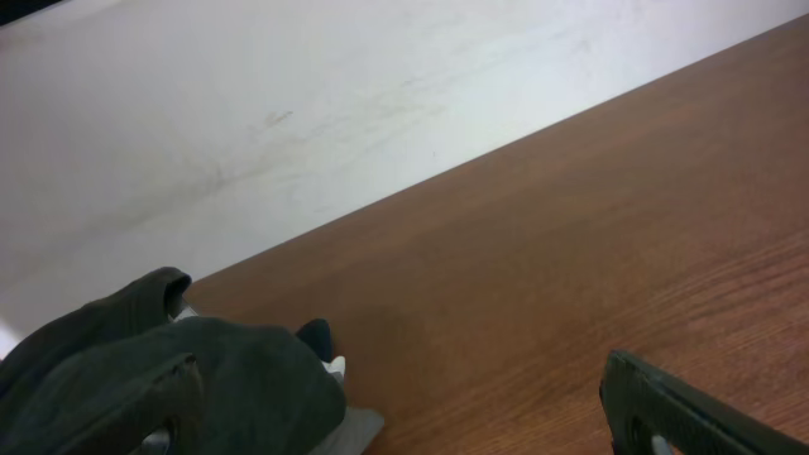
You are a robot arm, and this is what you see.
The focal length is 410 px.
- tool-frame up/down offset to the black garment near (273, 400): down by 10 cm
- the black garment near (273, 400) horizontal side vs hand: left
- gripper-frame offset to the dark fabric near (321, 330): left by 8 cm / down by 18 cm / forward by 23 cm
